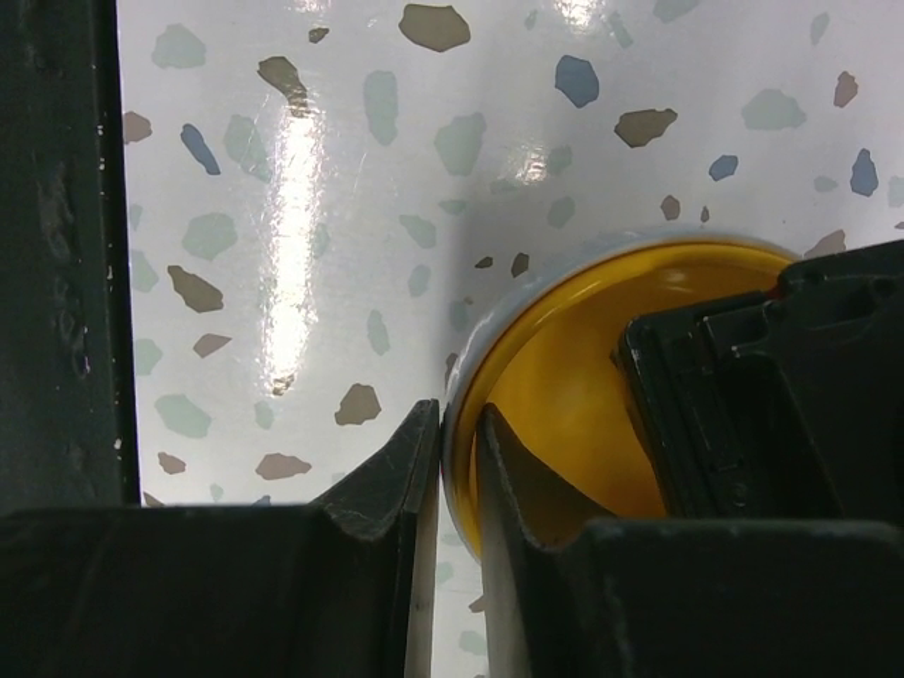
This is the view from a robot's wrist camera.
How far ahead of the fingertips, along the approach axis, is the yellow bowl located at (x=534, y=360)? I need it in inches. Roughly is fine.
1 inch.
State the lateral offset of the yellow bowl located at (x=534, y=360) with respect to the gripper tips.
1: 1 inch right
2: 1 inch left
1
